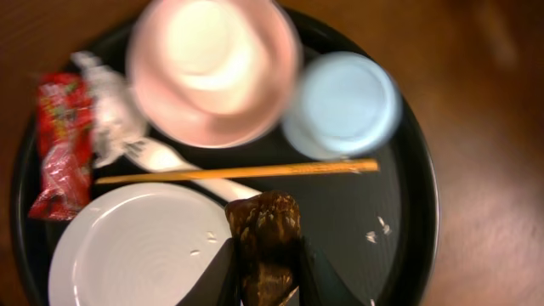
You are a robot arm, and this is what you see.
### What's the depth of the round tray located at 384,268 in this frame?
0.242 meters

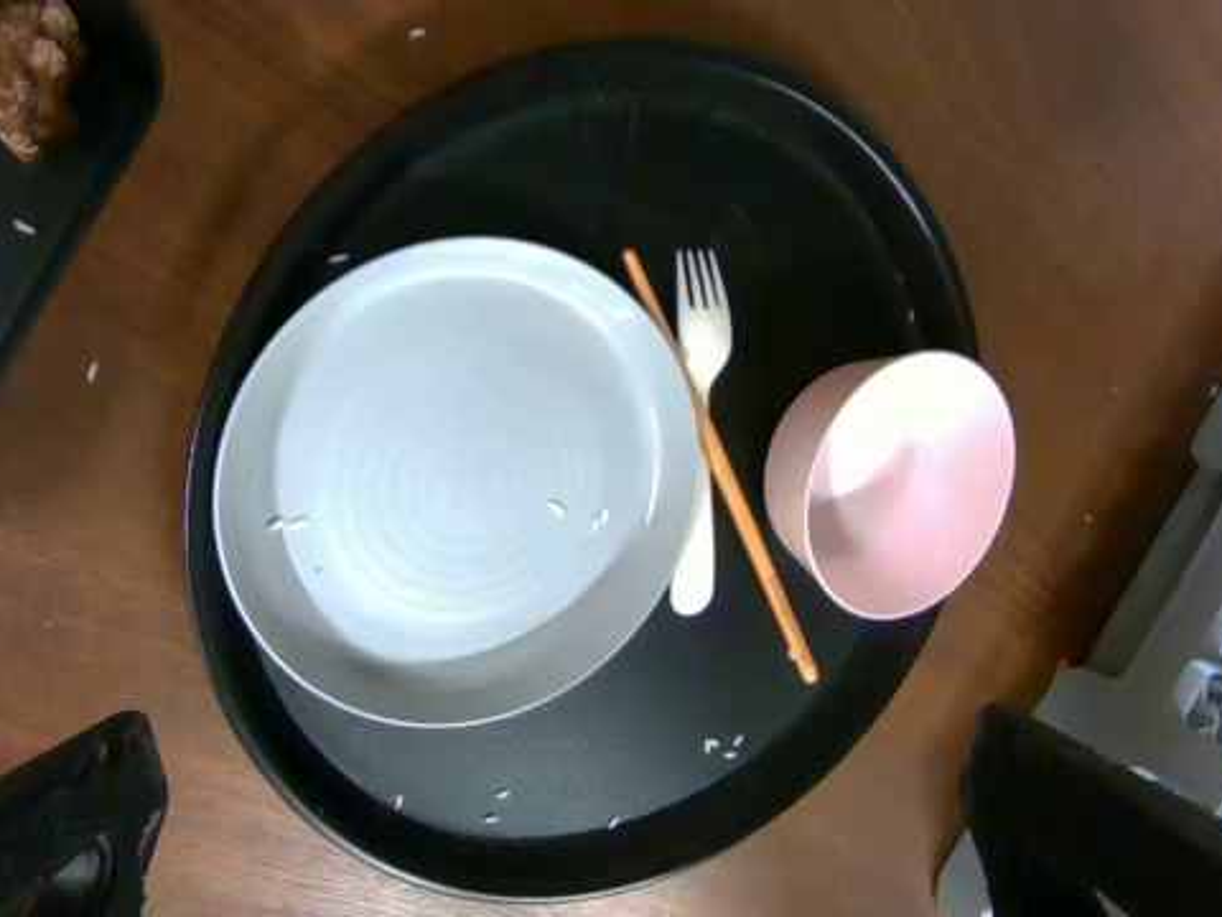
### What's the depth of the plate located at 462,459 in this frame?
0.323 meters

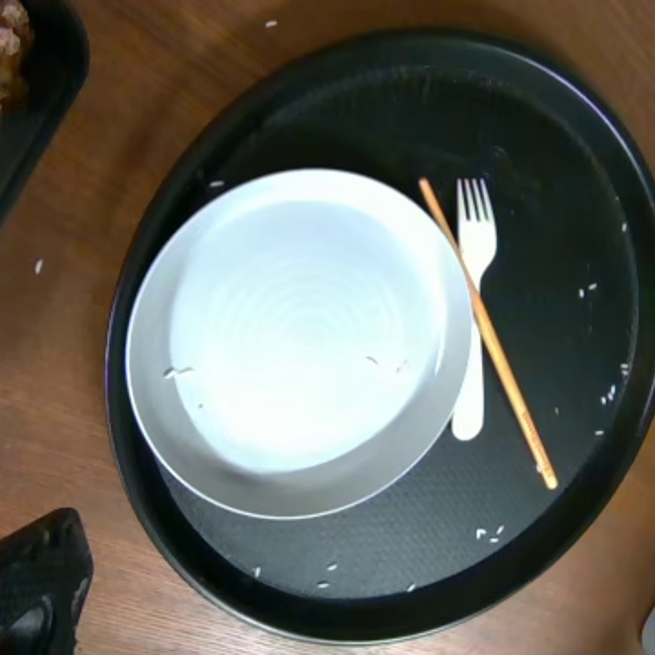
### What's the depth of the plate located at 299,333 in this frame?
0.322 meters

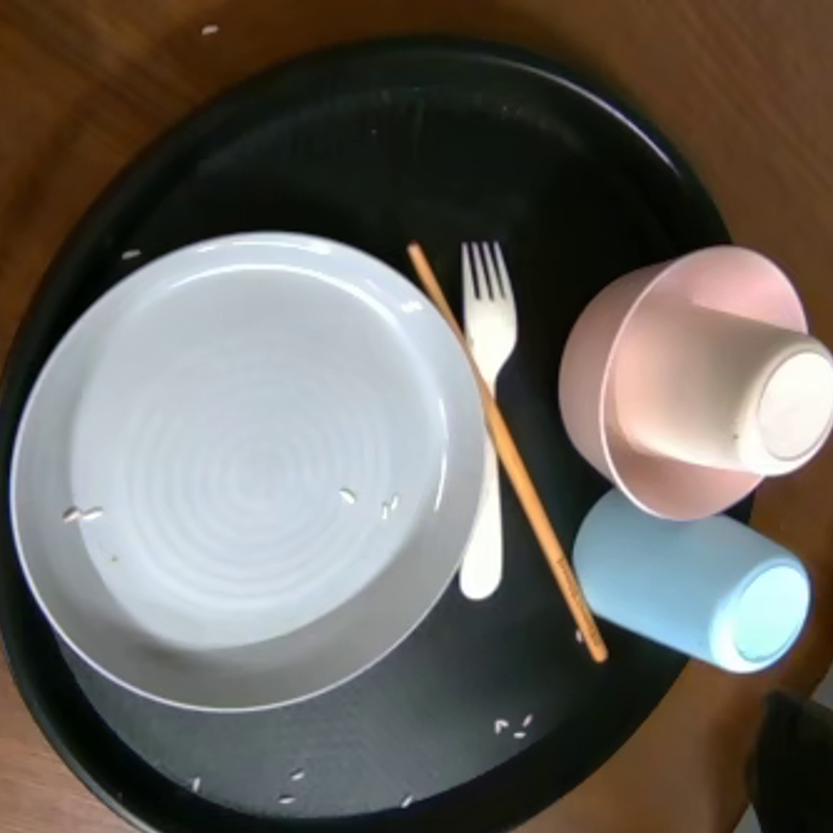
### What's the depth of the plate located at 248,452 in this frame?
0.322 meters

